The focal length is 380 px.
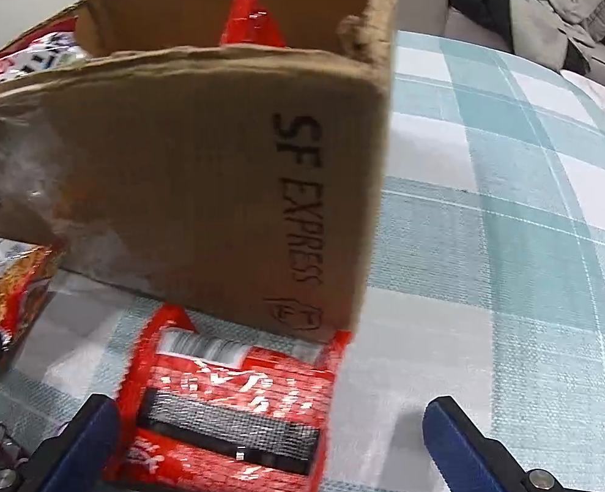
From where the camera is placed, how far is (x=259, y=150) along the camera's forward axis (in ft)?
0.207

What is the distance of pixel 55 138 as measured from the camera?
73mm

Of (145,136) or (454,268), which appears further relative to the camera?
(454,268)

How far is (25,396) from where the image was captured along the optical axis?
0.105 metres

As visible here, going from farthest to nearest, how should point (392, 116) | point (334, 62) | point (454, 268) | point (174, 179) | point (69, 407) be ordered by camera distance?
point (392, 116) → point (454, 268) → point (69, 407) → point (174, 179) → point (334, 62)

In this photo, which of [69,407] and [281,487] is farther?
[69,407]

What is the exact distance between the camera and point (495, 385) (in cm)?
10.9

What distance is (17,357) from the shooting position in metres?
0.116

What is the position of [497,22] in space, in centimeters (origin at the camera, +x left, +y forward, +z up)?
(-51.0, 75.6, 59.6)

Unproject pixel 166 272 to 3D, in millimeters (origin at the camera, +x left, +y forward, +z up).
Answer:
(41, 109, -7)

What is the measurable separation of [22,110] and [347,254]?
8.4 cm

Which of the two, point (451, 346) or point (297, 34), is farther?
point (297, 34)

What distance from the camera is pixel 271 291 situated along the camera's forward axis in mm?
98

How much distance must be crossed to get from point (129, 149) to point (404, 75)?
0.243 meters

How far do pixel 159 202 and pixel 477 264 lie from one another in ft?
0.396

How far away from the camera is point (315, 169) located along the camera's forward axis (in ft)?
0.206

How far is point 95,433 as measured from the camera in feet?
0.248

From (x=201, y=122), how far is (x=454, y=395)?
0.349 feet

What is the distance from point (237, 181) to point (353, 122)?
27mm

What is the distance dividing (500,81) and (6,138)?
330 mm

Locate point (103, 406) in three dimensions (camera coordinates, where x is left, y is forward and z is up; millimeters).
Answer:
(53, 83, -41)

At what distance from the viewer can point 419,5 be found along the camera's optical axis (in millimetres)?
833

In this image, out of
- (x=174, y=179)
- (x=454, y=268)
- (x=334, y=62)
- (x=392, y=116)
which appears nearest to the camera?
(x=334, y=62)
